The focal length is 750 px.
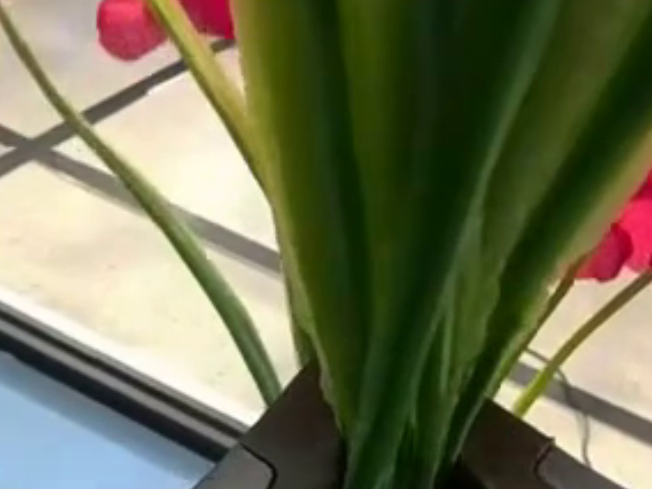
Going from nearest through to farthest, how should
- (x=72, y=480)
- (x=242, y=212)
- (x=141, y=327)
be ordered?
(x=72, y=480) < (x=141, y=327) < (x=242, y=212)

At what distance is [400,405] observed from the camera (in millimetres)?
73

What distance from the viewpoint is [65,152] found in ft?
6.675

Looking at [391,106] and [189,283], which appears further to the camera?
[189,283]

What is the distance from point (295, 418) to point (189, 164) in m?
2.076

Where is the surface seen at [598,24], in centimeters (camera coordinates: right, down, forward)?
(2.2, -1.8, 6.2)

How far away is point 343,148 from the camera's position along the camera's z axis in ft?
0.221

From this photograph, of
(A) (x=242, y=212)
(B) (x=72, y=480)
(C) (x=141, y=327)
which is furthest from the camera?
(A) (x=242, y=212)

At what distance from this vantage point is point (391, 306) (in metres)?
0.071

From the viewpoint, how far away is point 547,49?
0.203 feet

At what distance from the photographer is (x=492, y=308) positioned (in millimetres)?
73

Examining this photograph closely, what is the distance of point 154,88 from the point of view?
240.8 cm

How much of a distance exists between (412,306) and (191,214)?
189.4 cm

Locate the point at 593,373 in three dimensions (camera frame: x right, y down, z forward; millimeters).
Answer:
(626, 302, 1752)

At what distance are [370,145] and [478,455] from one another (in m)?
0.032

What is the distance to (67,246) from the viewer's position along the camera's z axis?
174.8cm

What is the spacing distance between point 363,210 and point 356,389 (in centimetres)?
1.9

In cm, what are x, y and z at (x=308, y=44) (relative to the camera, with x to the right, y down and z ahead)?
(-0.1, -1.7, 6.4)

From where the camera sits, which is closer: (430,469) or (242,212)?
(430,469)

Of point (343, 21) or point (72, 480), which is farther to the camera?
point (72, 480)

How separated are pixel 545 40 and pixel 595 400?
1772 millimetres

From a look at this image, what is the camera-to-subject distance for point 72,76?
2.354m

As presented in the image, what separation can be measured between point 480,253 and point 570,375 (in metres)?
1.783
